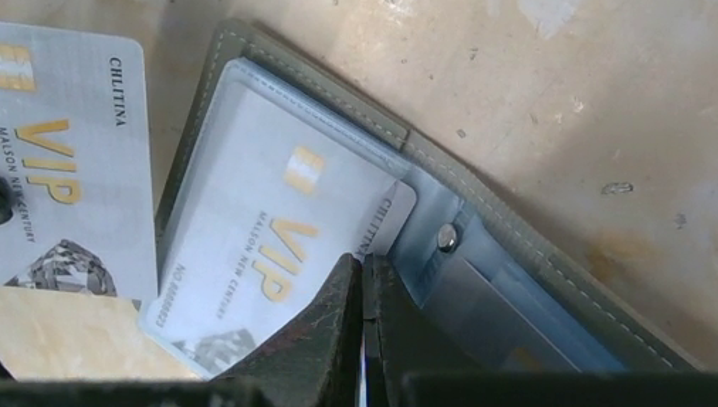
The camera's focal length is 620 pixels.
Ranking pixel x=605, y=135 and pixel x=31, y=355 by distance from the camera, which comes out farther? My answer is pixel x=31, y=355.
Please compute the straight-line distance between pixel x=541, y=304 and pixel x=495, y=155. roughly 34 mm
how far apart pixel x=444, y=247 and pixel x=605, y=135 41 mm or so.
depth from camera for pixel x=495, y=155 Depth: 133 mm.
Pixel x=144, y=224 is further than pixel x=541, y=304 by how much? Pixel x=144, y=224 sits 44 mm further back.
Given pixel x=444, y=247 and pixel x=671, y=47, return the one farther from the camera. My answer is pixel x=444, y=247.
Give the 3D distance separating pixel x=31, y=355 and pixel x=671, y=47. Straight line: 261 mm.
